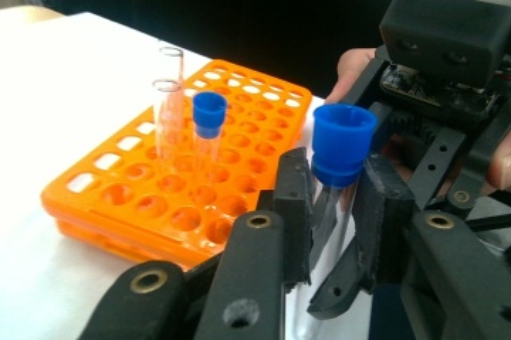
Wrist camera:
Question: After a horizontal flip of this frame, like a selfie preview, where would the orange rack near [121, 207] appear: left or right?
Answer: right

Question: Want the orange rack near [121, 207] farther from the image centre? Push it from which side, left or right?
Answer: right

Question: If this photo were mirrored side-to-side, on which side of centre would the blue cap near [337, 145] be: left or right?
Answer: left

